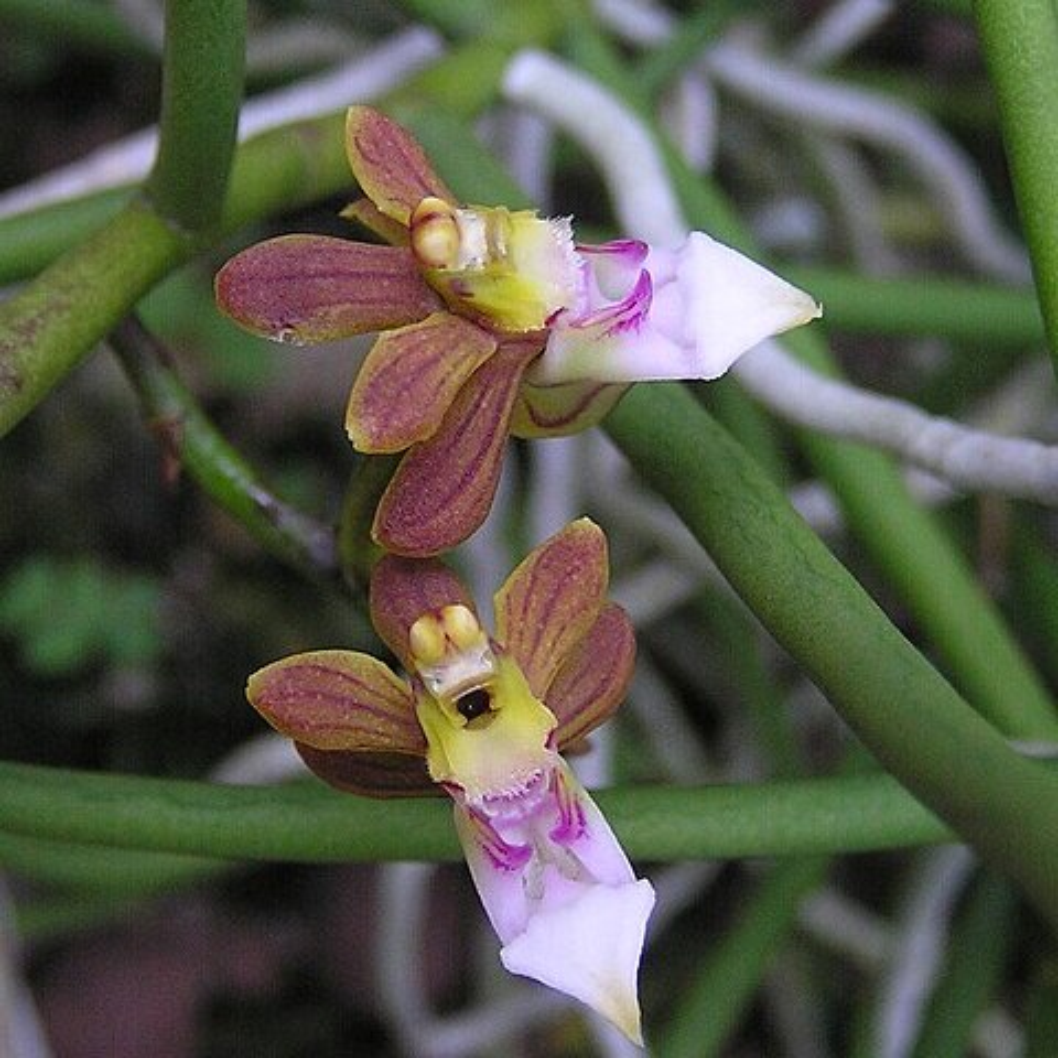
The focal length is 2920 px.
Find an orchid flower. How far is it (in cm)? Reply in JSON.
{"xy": [490, 327], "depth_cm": 8.7}
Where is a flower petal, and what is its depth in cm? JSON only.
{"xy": [563, 895], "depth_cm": 8.2}
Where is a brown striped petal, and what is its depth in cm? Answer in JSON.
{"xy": [322, 289], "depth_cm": 8.6}
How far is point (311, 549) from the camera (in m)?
0.097
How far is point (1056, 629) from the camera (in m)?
0.129
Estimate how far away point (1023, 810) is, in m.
0.086
